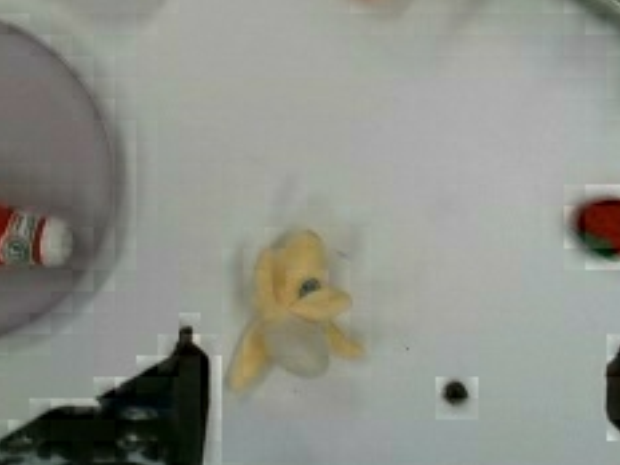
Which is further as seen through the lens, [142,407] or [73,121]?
[73,121]

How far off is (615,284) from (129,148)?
38.9cm

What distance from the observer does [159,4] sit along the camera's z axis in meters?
0.613

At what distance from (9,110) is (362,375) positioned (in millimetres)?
331

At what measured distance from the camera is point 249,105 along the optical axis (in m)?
0.627

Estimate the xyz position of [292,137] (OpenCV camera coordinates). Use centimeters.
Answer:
(-1.3, -7.2, 62.5)

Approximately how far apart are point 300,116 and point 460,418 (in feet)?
0.856

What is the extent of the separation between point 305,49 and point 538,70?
18.1 cm

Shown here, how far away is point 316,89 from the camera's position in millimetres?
631

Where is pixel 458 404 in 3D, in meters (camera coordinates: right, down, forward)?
(0.112, 0.131, 0.639)

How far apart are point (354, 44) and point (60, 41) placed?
223 mm

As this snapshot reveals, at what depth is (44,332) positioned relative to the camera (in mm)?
602

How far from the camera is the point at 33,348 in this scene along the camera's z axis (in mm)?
603

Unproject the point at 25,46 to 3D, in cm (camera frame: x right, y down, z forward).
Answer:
(-20.8, -13.6, 58.8)

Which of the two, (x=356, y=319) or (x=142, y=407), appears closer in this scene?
(x=142, y=407)

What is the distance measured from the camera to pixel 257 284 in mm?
612

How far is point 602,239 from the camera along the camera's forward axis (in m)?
0.645

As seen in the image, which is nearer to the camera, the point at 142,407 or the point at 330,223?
the point at 142,407

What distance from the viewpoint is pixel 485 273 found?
647 millimetres

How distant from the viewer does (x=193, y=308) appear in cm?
61.7

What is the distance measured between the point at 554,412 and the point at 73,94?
43.9 cm
